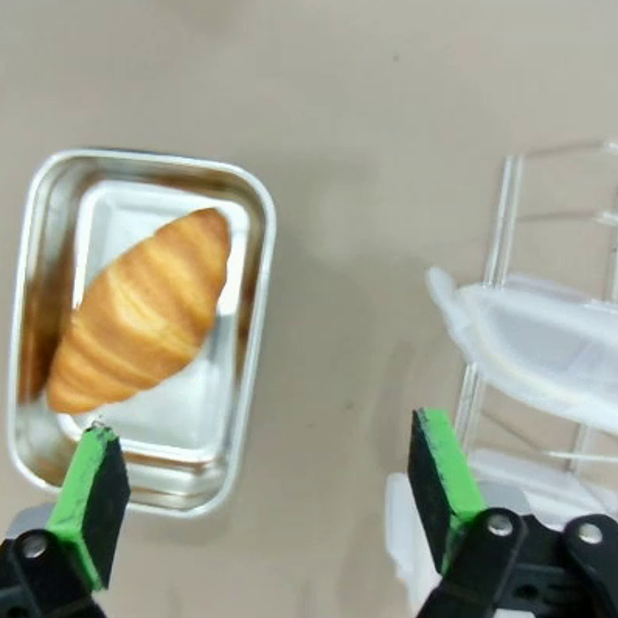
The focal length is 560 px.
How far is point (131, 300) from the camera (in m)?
0.273
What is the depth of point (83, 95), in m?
0.325
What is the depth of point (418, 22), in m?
0.319
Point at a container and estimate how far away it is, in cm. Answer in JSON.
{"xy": [97, 202], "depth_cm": 32.5}
